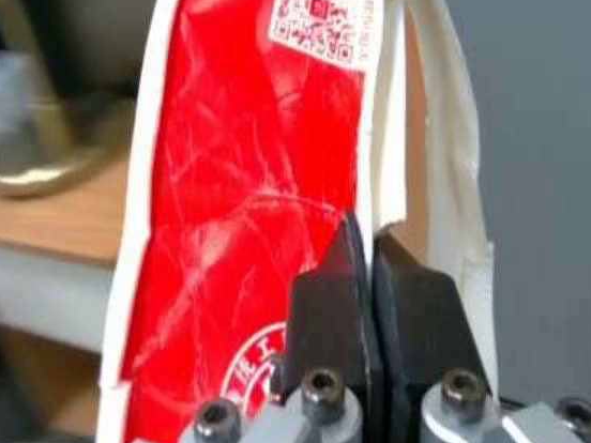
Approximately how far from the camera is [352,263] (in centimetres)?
12.4

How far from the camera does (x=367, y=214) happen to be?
0.440 feet

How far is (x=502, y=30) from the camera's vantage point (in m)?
0.559

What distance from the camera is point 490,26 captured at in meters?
0.564

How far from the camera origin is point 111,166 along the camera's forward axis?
2.525 ft

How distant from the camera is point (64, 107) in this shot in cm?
74.5

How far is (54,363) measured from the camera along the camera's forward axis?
2.865 ft

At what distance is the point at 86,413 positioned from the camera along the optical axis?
903 millimetres
